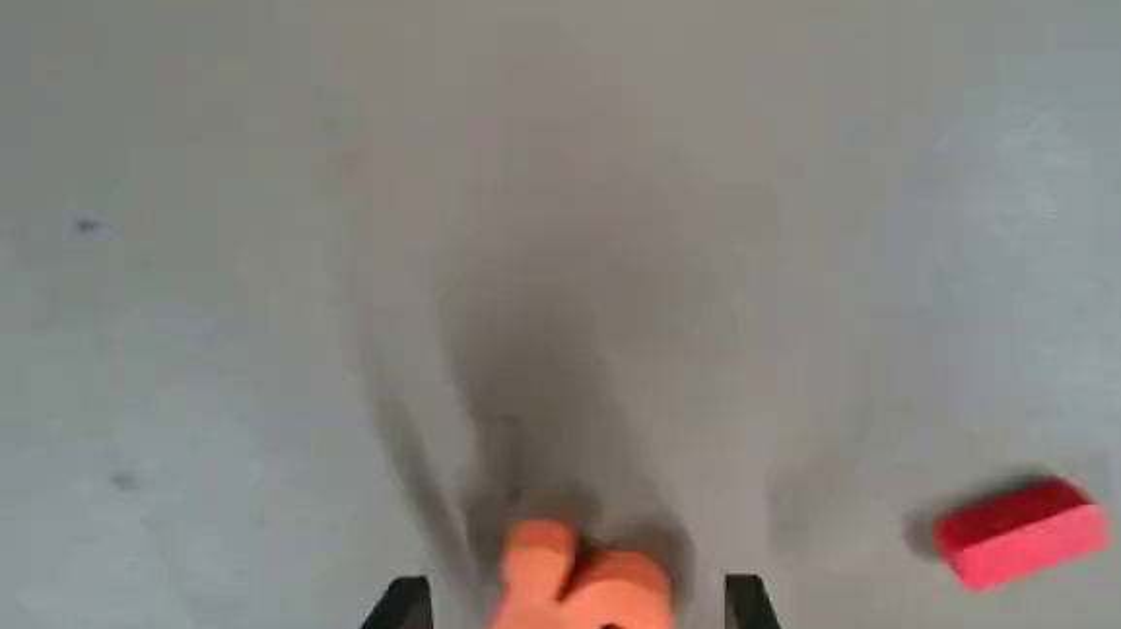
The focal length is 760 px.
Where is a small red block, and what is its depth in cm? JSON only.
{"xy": [1013, 536], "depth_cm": 15.9}
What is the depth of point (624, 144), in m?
0.15
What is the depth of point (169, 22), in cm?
14.2
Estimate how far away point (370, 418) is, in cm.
16.2
